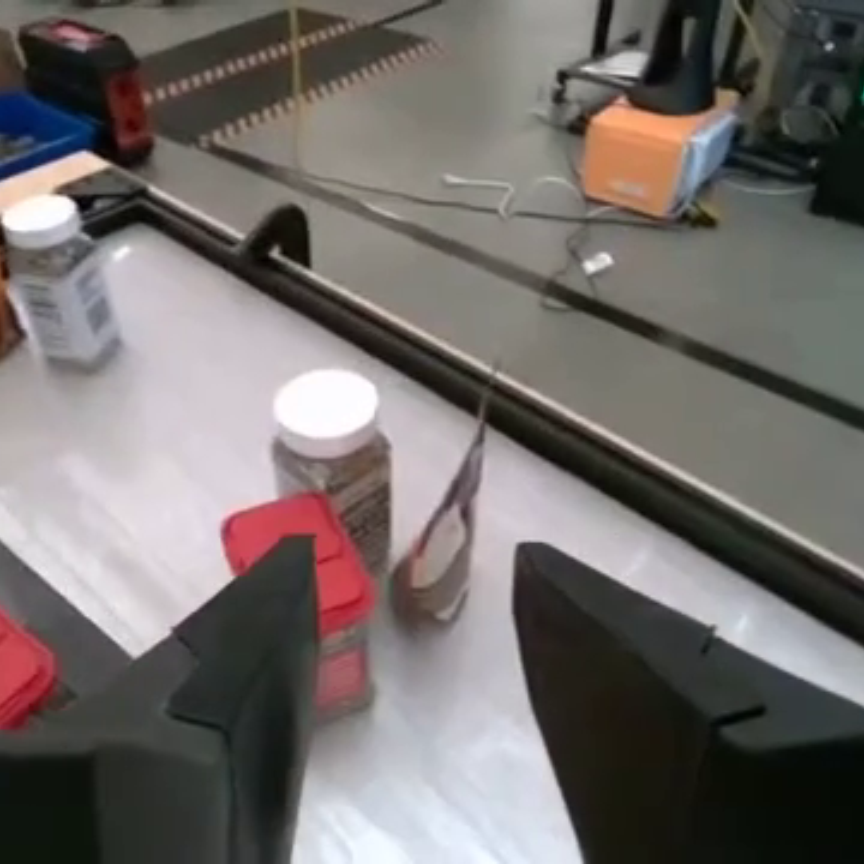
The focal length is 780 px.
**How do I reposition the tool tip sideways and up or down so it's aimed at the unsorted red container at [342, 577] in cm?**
left: 1.2 cm and down: 10.1 cm

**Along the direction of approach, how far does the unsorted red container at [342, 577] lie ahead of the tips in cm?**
16.6 cm

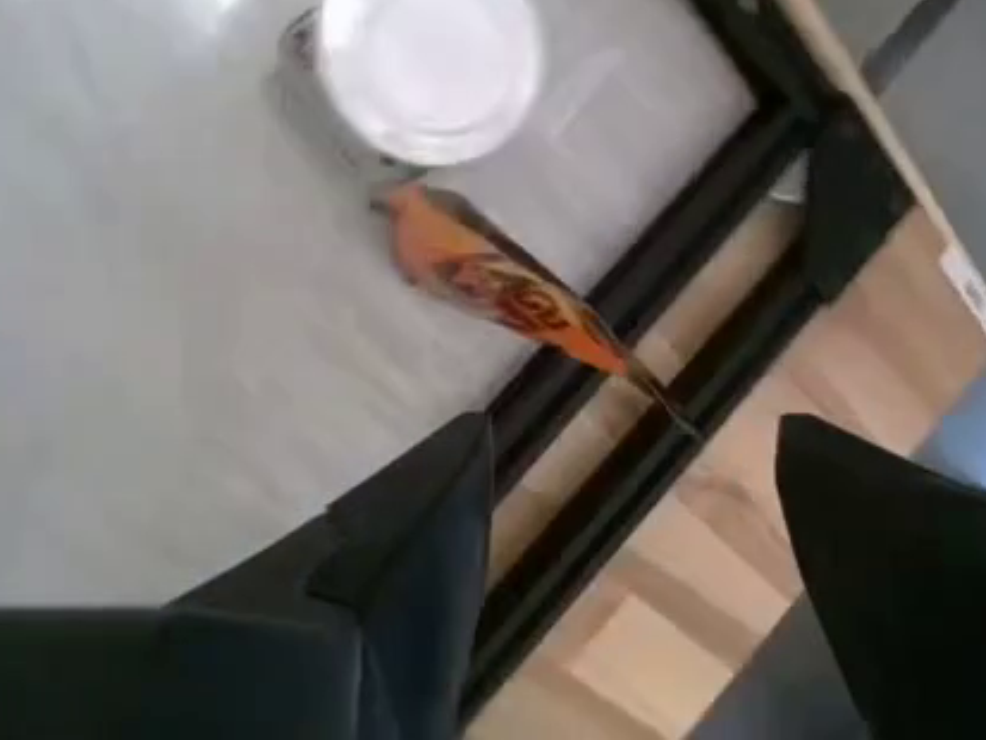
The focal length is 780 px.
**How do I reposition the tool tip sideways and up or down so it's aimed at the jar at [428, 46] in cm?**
left: 3.8 cm and up: 5.2 cm

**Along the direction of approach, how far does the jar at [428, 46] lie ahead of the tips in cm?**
6.6 cm

